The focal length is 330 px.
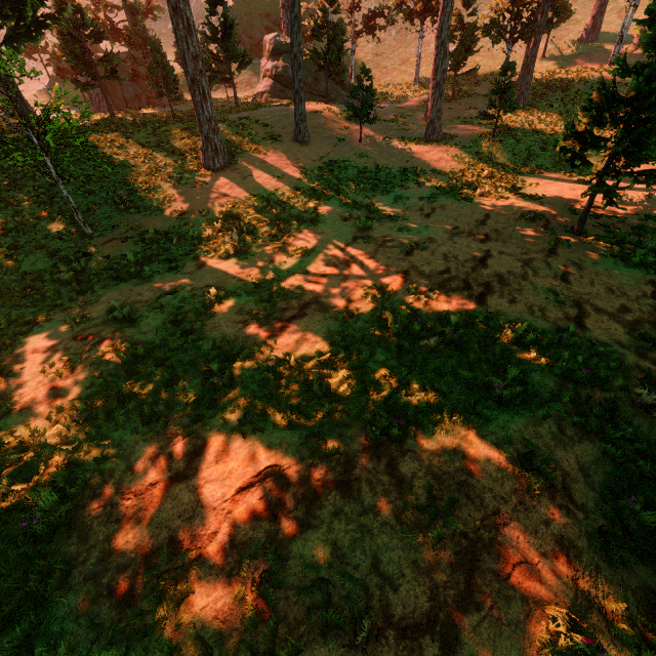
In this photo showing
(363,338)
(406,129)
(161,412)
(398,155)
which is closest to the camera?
(161,412)

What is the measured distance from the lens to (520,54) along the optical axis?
30688mm

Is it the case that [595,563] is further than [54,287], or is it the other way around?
[54,287]

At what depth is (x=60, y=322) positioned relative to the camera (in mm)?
8961

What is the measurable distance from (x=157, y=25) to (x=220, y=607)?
59.4 m

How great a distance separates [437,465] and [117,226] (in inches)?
545

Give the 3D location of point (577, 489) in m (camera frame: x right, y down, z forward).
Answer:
(3.58, 2.32, 4.71)

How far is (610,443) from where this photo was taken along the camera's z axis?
17.5ft

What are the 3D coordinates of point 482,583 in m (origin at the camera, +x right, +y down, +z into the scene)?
(1.87, 3.11, 3.98)

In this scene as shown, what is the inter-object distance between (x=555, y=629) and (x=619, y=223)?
1372cm

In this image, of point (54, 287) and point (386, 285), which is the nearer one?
point (386, 285)

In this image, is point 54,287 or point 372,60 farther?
point 372,60

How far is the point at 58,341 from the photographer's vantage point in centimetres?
822

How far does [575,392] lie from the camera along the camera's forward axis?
18.3 feet

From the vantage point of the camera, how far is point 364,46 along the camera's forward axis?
34812mm

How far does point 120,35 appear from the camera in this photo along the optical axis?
27641 mm

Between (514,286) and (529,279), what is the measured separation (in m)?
0.72

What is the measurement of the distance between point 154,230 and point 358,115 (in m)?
14.0

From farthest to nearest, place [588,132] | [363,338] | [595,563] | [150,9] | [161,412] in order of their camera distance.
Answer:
[150,9]
[588,132]
[363,338]
[161,412]
[595,563]

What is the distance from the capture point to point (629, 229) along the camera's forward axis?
35.1 feet

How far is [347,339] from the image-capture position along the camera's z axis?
7090 mm

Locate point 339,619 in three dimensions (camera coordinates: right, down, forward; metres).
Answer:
(0.13, 3.34, 3.75)

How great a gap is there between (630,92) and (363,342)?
9476 mm
